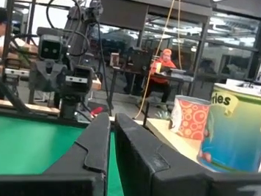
Query: If I'm looking through this camera, how far away is pixel (13, 153), in meters? Tell me briefly.
Result: Somewhere near 0.51 m.
Query: What's the camera's distance to pixel (52, 162), in meters? Tell me briefly.
Result: It's 0.51 m away.
Query: Could you tell me how far apart pixel (52, 162) and pixel (122, 73) really are, in meters? Tell me briefly.
Result: I get 3.91 m.
Query: Estimate how far from the lens pixel (222, 151) is. Answer in meters. Tell me briefly.
Result: Approximately 0.30 m.
